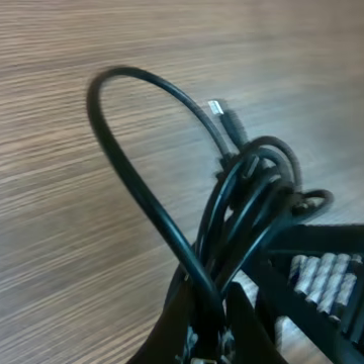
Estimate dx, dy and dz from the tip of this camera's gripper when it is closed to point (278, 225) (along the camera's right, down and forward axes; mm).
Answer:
(29, -17, 29)

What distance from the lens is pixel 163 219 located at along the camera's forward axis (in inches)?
3.50

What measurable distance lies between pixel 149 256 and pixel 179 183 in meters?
0.056

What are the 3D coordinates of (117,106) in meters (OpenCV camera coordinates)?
(-0.043, -0.051, 0.226)

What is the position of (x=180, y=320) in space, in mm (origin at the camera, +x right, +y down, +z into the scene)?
(0, 29, 69)

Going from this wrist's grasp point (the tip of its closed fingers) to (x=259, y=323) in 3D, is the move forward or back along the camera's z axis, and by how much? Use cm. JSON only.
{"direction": "back", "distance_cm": 2.8}

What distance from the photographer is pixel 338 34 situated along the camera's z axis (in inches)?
12.70

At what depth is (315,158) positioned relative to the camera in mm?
306

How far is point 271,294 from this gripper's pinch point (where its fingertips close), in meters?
0.038

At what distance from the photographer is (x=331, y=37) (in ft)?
1.046

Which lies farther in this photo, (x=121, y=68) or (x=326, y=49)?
(x=326, y=49)

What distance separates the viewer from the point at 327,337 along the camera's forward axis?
4.37 inches

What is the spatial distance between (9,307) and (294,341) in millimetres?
236

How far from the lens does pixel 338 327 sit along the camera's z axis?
4.41 inches

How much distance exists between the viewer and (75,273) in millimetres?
213

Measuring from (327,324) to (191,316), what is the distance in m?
0.065

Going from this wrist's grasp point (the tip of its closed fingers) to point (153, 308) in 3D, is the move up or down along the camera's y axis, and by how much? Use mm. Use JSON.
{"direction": "down", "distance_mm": 56}

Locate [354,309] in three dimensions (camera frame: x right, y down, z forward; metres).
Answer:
(0.062, 0.046, 0.111)

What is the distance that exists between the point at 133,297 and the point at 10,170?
113 millimetres

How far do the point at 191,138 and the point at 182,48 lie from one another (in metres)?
0.069

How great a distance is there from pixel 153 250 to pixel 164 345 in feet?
0.581

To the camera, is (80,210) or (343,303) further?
(80,210)

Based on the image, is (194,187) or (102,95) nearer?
(102,95)

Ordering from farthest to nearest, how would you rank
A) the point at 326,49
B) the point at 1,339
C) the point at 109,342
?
1. the point at 326,49
2. the point at 109,342
3. the point at 1,339

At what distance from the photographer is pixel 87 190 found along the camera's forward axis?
0.217 m

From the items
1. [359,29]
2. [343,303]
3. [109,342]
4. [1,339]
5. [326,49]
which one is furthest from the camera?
[359,29]

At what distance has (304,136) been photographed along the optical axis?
0.985 feet
